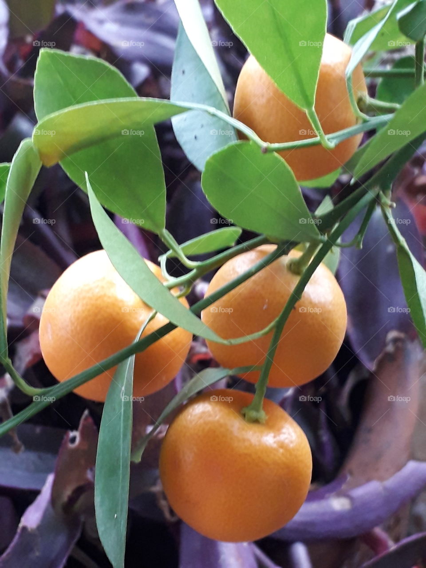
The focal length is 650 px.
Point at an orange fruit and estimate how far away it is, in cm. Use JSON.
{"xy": [234, 467], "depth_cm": 16.6}
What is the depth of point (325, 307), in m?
0.18
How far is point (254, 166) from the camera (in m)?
0.14
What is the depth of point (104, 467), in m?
0.16
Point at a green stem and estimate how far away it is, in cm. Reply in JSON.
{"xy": [288, 308], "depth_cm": 16.6}
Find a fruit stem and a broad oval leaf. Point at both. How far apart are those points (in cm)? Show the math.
Fruit stem: at (375, 105), depth ~ 18.2 cm
Broad oval leaf: at (115, 464), depth ~ 16.1 cm
Gap in the image plane ~ 11.7 cm
Depth gap = 18.2 - 16.1 = 2.1 cm
Distance = sqrt(gap in the image plane**2 + depth gap**2) = sqrt(11.7**2 + 2.1**2) = 11.9 cm
